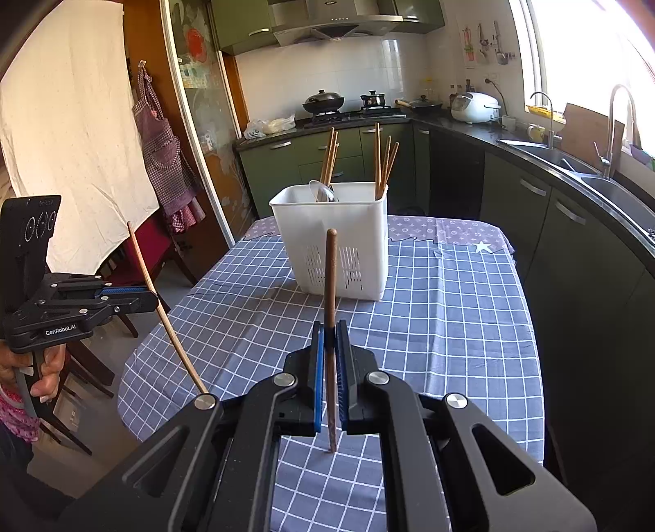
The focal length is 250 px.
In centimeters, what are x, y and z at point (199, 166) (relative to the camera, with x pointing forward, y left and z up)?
(111.5, 65.7, 54.0)

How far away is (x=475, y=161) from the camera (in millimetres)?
929

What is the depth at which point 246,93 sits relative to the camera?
1.75m

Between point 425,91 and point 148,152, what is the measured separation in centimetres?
223.9

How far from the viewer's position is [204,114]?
46.11 inches

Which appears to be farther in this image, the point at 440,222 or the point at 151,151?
the point at 151,151

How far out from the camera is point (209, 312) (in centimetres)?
40.8

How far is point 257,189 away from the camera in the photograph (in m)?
1.83

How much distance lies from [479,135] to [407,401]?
1.27 metres

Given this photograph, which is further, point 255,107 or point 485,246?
point 255,107

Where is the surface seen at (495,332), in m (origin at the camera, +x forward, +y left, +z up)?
(0.276, -0.227, -0.084)

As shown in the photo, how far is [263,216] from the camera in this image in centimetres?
196.7

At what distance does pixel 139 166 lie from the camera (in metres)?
0.96

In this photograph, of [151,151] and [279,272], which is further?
[151,151]

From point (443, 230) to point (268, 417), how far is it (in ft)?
1.65

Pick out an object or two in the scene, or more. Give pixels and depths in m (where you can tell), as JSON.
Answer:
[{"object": "spoon", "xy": [321, 191], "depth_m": 0.324}, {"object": "darker chopstick", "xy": [329, 295]}, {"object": "sink counter", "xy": [573, 163]}]

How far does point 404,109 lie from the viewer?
1.70m

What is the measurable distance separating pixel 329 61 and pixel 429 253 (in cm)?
213.6
